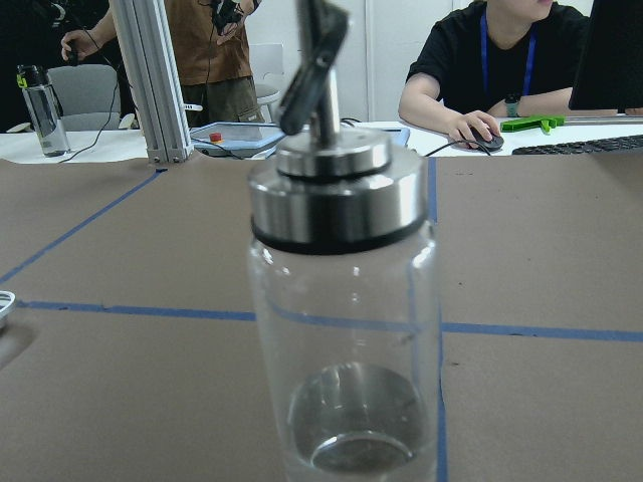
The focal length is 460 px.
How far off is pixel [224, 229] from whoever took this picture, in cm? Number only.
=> 50.3
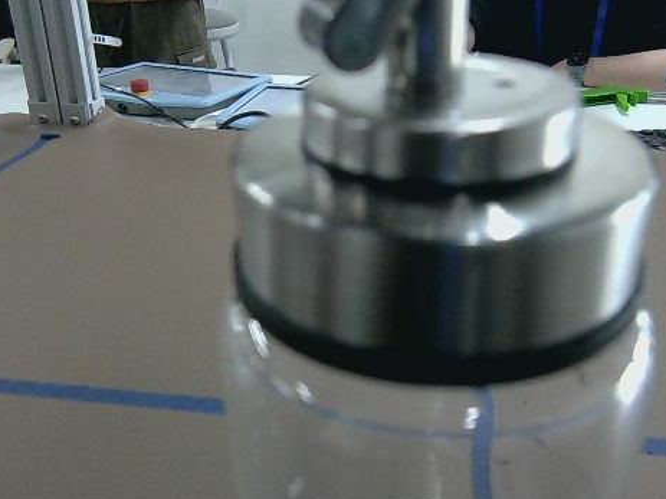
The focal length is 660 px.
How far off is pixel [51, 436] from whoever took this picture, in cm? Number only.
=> 29.0
